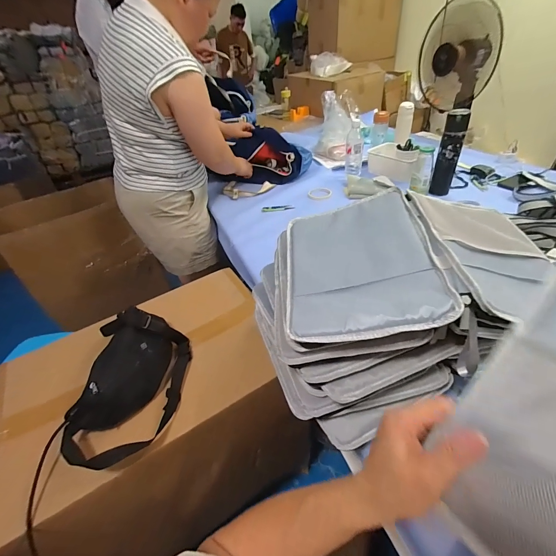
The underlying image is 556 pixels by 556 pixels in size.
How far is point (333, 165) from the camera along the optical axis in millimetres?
1340

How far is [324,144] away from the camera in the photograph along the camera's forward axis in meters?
1.428

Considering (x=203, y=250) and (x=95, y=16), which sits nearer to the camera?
(x=203, y=250)

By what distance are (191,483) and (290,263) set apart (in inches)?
20.37

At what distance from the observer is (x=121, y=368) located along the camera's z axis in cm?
54.0

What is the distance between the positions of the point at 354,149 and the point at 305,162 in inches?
8.37

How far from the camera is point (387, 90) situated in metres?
2.112

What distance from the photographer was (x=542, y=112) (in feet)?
5.833

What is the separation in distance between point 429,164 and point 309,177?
0.471m

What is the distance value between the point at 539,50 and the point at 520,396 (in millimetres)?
2541

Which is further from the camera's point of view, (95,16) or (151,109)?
(95,16)

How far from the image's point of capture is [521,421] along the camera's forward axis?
0.217 m

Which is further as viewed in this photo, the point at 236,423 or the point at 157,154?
the point at 157,154

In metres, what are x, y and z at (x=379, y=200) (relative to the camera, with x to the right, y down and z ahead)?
(0.182, -0.139, 0.520)

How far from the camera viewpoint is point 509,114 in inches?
74.87

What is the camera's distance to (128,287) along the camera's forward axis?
5.226 feet

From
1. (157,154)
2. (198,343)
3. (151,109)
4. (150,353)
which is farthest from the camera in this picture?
(157,154)

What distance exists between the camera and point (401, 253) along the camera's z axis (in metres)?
0.429

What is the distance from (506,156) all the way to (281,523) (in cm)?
151.3

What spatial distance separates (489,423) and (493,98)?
99.61 inches

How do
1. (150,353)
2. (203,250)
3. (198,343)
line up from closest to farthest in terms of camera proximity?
1. (150,353)
2. (198,343)
3. (203,250)

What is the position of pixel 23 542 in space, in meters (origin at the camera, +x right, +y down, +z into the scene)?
(-0.383, 0.399, 0.437)

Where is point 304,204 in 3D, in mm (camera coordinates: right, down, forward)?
(101, -277, 1089)
